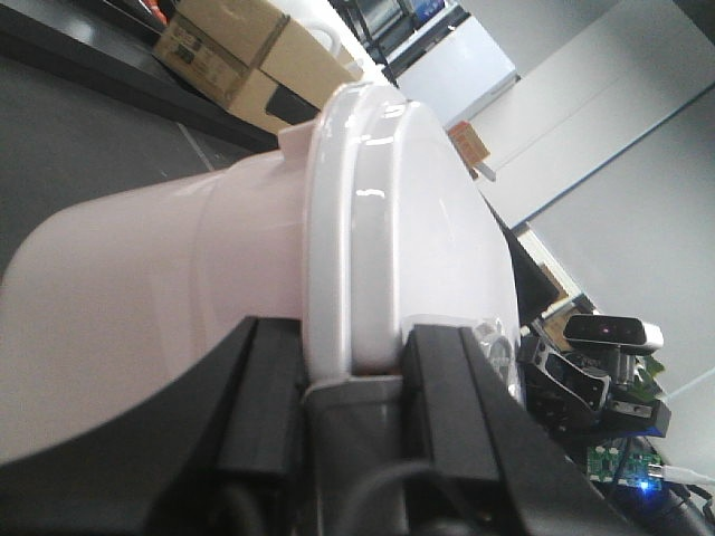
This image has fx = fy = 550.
- what's the real distance the white bin at pixel column 169, row 280 to pixel column 442, row 252
Tell me briefly.
- roughly 2.7 inches
- Which of the white bin at pixel column 169, row 280 and pixel column 239, row 386 is at the greater distance from the camera? Answer in a sentence.
- The white bin at pixel column 169, row 280 is deeper.
- Depth of pixel column 79, row 441 from the viewer? Tell me briefly.
- Depth: 2.7 inches.
